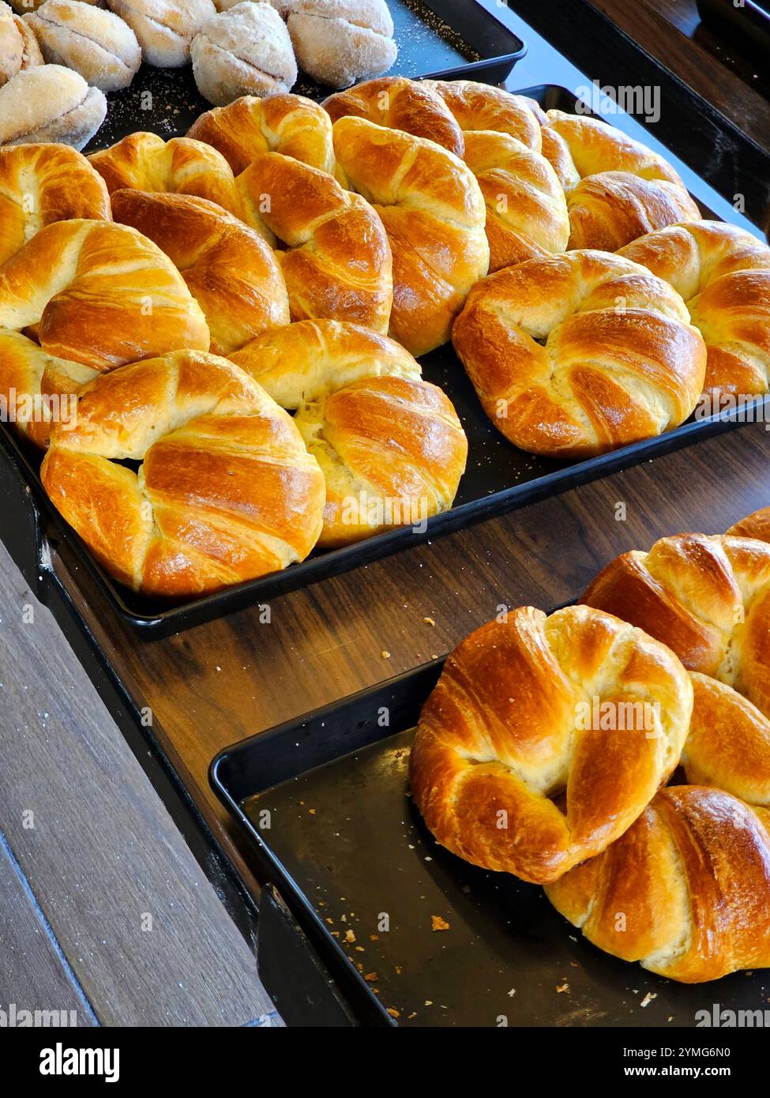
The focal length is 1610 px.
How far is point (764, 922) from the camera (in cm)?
65.0
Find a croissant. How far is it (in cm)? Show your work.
Location: (185, 475)
Endpoints: (52, 431), (322, 520)
Span in pixels = √((322 - 52)² + (520 - 431)²) = 284 px
Actual span ≈ 13.5 cm
Distance from the camera = focal length · actual span / span in pixels = 1610 · 13.5 / 284 = 76.5 cm
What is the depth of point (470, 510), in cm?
81.3
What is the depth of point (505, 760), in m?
0.69
